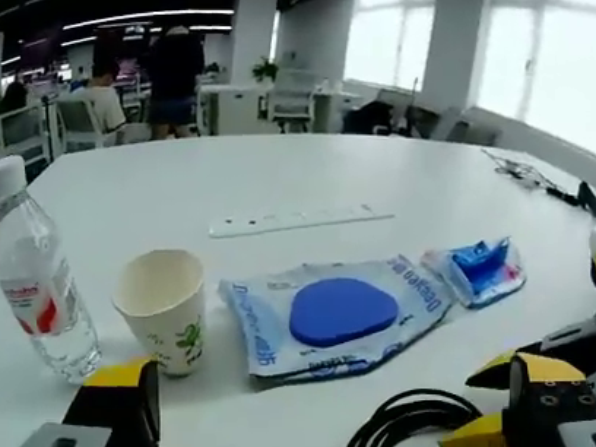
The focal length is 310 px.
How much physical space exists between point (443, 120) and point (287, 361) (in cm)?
204.0

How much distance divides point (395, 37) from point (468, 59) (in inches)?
49.21

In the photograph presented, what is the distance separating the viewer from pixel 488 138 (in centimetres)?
215.1

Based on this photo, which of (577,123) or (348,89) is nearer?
(577,123)

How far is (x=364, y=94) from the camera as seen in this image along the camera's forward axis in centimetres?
372.8

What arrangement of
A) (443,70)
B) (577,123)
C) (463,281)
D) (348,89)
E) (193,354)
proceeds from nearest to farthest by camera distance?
(193,354) < (463,281) < (577,123) < (443,70) < (348,89)

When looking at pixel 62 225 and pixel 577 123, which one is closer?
pixel 62 225

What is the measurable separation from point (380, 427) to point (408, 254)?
10.11 inches

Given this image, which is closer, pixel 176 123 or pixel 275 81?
pixel 176 123

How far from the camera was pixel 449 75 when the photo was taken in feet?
8.25

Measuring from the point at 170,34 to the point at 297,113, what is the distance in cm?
161.4

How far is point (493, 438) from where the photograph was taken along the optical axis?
0.11 metres

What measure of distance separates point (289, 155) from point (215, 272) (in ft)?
1.61

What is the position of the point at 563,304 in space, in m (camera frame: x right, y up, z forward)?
(0.361, -0.110, 0.298)

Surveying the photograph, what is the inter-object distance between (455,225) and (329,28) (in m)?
5.13

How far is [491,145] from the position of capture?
2202mm

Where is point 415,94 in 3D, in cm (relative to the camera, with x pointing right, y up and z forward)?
(125.7, 142.5, 300.4)

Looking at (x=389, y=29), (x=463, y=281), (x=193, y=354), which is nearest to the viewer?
(x=193, y=354)

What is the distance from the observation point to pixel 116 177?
57.4cm

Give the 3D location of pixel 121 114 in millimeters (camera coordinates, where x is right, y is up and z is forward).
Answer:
(-1316, 803, 1928)

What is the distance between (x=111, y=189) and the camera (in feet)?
1.71

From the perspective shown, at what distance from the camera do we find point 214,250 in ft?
1.23

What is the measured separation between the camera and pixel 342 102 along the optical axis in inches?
121.91
